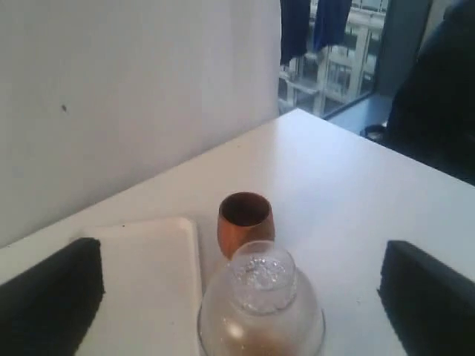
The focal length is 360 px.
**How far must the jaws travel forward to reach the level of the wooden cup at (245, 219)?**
Looks like 33.7cm.

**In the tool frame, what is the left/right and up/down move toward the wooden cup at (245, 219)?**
Move 1.1cm right and 17.6cm down.

